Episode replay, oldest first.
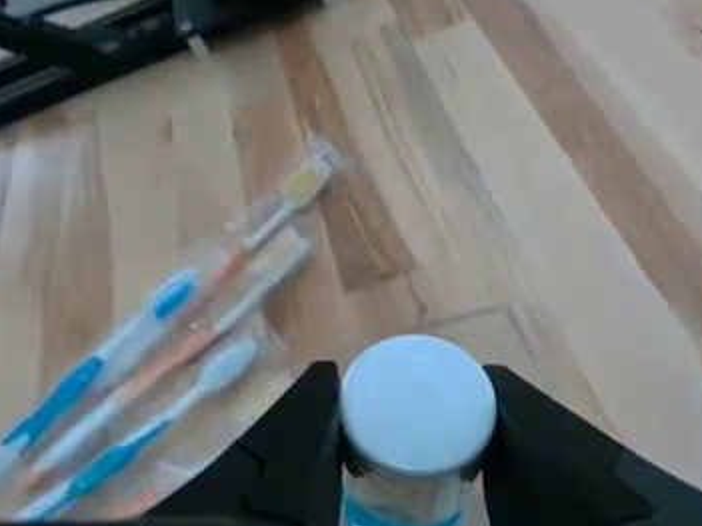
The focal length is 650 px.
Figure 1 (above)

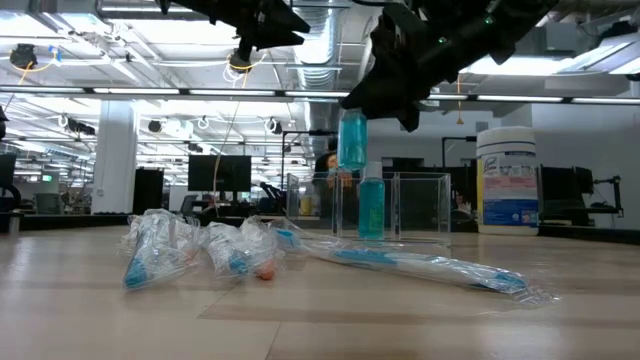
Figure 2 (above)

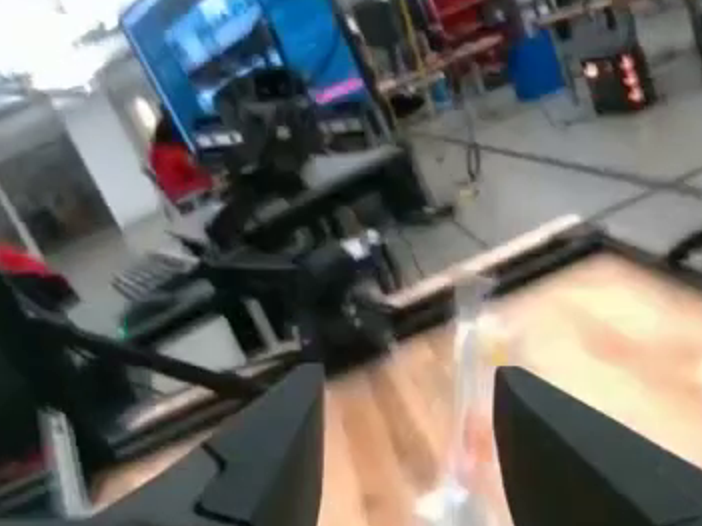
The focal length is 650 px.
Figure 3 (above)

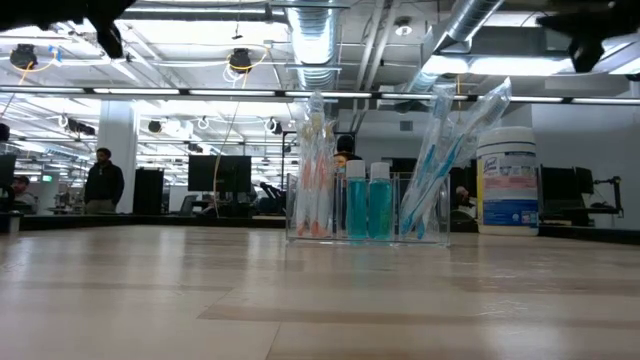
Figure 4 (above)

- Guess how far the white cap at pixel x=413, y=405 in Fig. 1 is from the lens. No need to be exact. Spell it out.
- nine centimetres
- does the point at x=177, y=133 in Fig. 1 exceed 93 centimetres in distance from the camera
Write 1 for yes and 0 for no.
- 0
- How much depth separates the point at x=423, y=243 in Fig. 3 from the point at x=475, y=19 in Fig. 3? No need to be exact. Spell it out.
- two hundred two centimetres
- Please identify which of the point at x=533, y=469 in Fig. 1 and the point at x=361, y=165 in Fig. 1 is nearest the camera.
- the point at x=533, y=469 in Fig. 1
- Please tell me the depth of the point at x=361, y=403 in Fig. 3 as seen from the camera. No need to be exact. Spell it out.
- seventy-two centimetres
